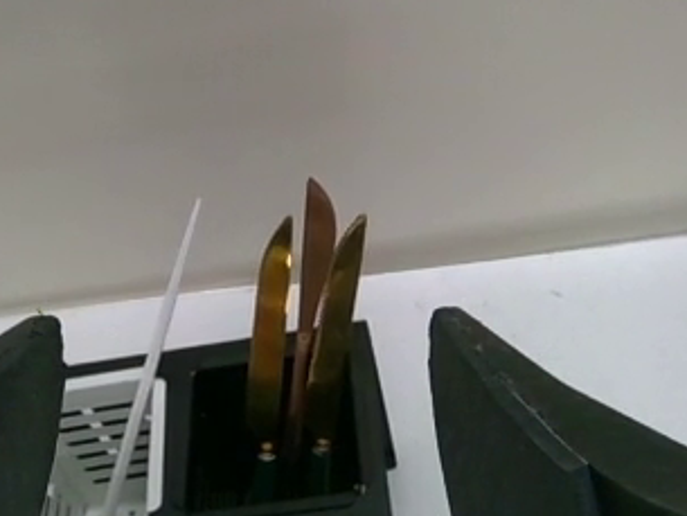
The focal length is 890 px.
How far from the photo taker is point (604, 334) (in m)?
0.560

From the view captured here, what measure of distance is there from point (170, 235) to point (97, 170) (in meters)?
0.072

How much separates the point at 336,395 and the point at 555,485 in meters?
0.339

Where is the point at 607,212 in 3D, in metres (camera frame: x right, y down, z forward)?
(0.176, -0.031, 0.610)

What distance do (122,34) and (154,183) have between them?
0.368 ft

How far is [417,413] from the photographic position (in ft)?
1.774

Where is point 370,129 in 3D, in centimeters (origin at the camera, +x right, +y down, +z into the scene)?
(1.6, -7.9, 54.8)

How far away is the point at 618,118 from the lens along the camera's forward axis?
55.3 cm

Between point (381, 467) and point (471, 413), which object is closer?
point (471, 413)

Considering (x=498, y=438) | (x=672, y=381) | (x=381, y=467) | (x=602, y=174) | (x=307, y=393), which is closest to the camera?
(x=498, y=438)

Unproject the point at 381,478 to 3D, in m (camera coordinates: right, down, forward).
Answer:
(0.015, 0.089, 0.368)

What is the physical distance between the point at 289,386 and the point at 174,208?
0.207m

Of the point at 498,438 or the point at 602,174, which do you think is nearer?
the point at 498,438

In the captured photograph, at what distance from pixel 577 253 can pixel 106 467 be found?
0.333 meters

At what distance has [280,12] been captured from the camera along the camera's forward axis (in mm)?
484

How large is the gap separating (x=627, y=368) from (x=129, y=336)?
325mm

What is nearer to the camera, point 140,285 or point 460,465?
point 460,465

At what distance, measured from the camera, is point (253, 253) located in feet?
2.041

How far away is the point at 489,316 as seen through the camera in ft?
1.911

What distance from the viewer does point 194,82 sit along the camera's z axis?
515 mm

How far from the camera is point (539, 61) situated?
52.0 centimetres

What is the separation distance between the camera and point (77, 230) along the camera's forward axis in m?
0.595

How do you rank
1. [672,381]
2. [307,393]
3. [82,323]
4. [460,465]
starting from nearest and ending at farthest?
[460,465] → [307,393] → [672,381] → [82,323]
